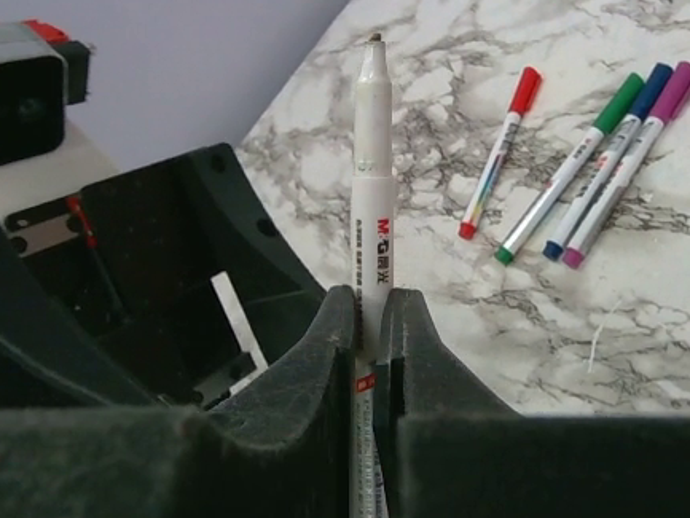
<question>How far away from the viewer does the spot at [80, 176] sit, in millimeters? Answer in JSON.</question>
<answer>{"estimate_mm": 235}</answer>
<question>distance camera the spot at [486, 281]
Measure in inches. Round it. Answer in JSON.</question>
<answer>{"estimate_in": 15}</answer>
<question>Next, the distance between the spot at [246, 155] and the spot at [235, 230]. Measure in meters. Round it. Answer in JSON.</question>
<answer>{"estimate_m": 0.49}</answer>
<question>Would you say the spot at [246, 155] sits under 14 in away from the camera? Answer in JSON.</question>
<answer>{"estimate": false}</answer>
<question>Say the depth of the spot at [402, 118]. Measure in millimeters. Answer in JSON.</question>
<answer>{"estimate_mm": 537}</answer>
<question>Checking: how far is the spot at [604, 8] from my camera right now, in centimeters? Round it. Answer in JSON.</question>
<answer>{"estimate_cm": 43}</answer>
